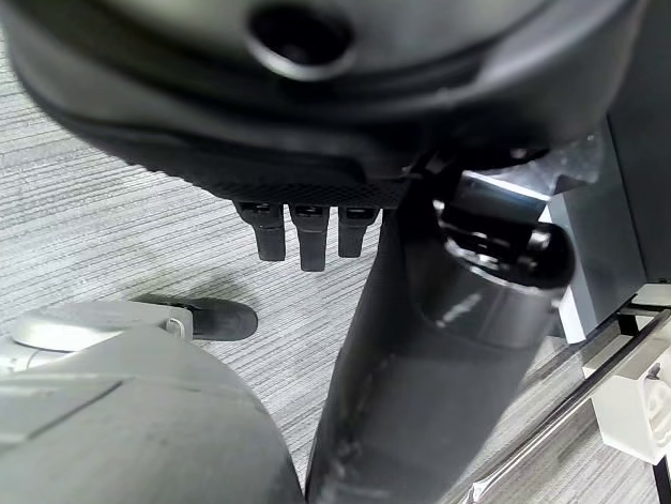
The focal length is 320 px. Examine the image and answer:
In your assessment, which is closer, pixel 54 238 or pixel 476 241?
pixel 476 241

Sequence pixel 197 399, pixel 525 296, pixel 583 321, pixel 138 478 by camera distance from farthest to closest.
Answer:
1. pixel 583 321
2. pixel 197 399
3. pixel 138 478
4. pixel 525 296

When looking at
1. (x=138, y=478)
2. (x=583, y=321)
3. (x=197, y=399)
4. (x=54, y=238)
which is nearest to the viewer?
(x=138, y=478)

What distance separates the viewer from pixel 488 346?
0.201 feet

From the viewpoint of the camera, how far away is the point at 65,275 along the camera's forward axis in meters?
0.523

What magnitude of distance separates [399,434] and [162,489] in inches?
2.93

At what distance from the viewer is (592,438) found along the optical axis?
93.6 centimetres

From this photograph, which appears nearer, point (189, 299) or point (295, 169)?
point (295, 169)

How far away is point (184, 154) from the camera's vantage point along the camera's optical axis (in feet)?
0.210

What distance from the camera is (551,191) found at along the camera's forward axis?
0.059 metres

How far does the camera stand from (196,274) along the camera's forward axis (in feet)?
1.920

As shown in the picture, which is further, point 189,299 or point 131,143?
point 189,299

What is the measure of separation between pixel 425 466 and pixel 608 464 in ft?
4.515

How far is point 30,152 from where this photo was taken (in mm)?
512

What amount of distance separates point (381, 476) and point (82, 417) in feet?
0.354

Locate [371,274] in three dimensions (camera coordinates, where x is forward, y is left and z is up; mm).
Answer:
(78, -9, -6)

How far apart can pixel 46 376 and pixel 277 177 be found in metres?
0.152

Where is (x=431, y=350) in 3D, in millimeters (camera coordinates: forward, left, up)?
(65, -20, -20)

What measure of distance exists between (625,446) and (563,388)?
0.357 meters

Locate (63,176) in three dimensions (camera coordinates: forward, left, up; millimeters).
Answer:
(526, 415, 115)

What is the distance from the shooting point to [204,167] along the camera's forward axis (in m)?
0.069

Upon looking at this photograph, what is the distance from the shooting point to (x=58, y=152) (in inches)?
20.63

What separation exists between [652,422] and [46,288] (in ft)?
4.529
